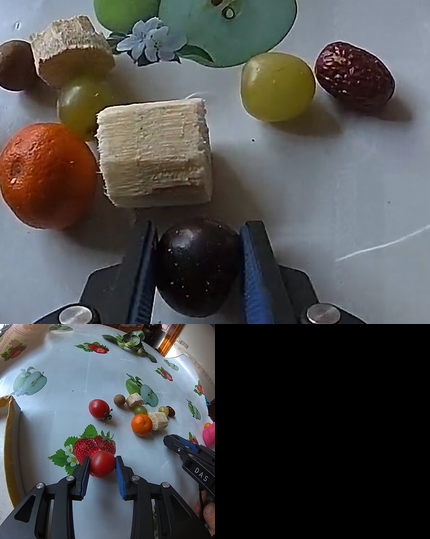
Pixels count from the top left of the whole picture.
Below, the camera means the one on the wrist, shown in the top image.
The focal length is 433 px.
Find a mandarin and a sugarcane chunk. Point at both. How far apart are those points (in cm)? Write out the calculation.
Mandarin: at (47, 176), depth: about 12.9 cm
Sugarcane chunk: at (154, 155), depth: about 12.5 cm
Difference across the image: about 3.5 cm
Depth difference = 12.9 - 12.5 = 0.4 cm
Distance = sqrt(difference across the image^2 + depth difference^2) = sqrt(3.5^2 + 0.4^2) = 3.5 cm
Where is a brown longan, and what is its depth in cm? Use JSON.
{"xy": [13, 63], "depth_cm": 16.7}
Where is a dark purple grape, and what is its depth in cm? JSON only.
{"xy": [199, 282], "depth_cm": 11.3}
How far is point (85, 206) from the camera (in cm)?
13.8
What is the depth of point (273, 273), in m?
0.10
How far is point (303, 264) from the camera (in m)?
0.13
